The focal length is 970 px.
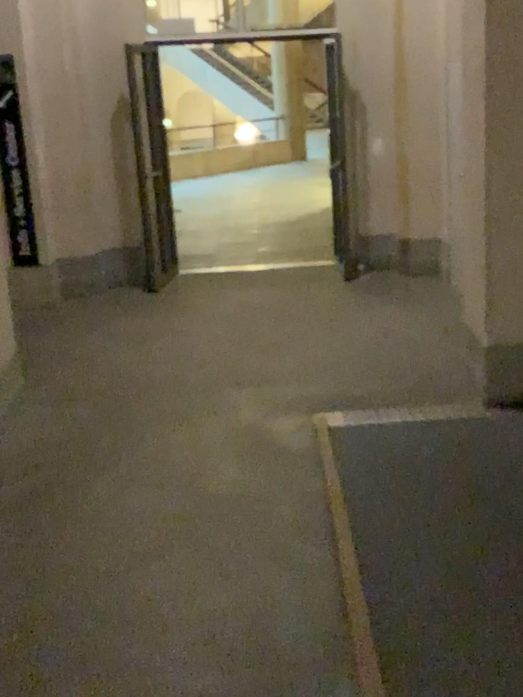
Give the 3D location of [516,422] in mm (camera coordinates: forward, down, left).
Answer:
(4948, 386, -1312)

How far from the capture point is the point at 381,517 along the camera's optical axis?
12.4 feet

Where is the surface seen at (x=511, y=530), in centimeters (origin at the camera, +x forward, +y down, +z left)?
(357, 67, -92)

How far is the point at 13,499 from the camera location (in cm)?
453

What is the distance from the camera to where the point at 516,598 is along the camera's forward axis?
10.0ft

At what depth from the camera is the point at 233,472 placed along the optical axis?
4.71 meters

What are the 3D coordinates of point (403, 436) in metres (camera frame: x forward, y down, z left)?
(4.82, 0.44, -0.71)

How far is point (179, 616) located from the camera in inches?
138

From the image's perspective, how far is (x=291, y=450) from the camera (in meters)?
4.96

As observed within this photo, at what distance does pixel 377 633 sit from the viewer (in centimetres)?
290

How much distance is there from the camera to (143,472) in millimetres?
4765

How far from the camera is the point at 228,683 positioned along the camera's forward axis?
10.3 ft
